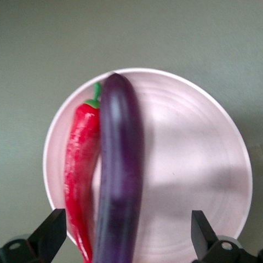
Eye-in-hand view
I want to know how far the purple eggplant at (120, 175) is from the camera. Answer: roughly 17.7 cm
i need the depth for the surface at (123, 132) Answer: roughly 17.4 cm
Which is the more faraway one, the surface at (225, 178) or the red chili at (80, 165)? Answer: the red chili at (80, 165)
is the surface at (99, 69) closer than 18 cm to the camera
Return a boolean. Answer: false
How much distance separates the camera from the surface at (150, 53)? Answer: roughly 20.4 cm
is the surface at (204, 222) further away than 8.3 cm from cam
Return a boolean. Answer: true
